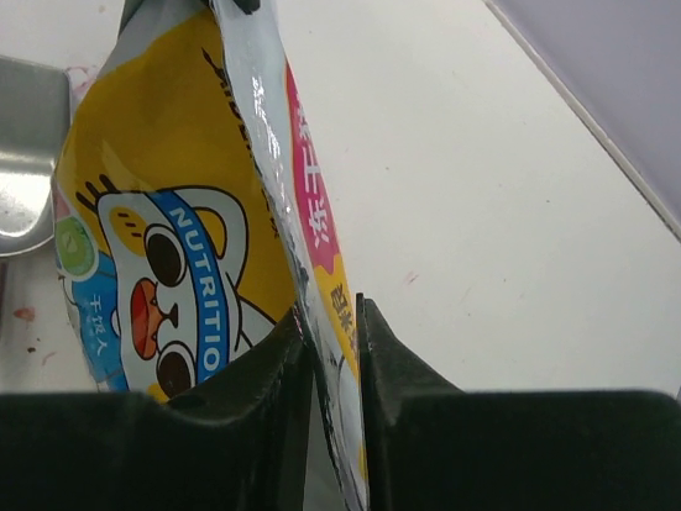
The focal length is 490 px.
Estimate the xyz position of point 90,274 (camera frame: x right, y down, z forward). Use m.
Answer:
(-0.116, 0.009, 0.228)

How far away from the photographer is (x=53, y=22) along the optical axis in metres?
0.375

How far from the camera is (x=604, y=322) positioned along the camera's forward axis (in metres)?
0.573

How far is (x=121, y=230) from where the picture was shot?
0.661 feet

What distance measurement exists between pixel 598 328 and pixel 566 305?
58mm

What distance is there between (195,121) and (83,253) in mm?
107

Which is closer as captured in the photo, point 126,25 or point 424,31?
point 126,25

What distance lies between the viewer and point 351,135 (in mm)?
467

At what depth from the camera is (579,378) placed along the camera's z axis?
0.547 m

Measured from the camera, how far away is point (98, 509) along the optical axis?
32 millimetres

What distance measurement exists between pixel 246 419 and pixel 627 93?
0.653 metres

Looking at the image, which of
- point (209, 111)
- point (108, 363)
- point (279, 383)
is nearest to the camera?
point (279, 383)

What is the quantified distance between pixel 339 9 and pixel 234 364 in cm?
46.6

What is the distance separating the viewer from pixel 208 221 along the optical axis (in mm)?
171

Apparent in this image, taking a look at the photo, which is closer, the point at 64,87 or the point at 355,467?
the point at 355,467

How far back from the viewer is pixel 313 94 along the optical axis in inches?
17.93

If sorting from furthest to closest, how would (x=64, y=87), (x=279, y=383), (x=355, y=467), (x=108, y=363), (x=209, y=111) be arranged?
1. (x=64, y=87)
2. (x=108, y=363)
3. (x=209, y=111)
4. (x=355, y=467)
5. (x=279, y=383)

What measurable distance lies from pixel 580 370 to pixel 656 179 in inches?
11.45

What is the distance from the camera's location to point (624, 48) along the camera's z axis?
0.525 metres

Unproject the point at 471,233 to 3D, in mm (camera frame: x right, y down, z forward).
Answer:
(139, -23, 510)

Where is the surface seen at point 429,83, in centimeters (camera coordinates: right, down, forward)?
(9.5, -18.4, 51.0)

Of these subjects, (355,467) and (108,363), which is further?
(108,363)

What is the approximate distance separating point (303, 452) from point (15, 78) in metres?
0.357
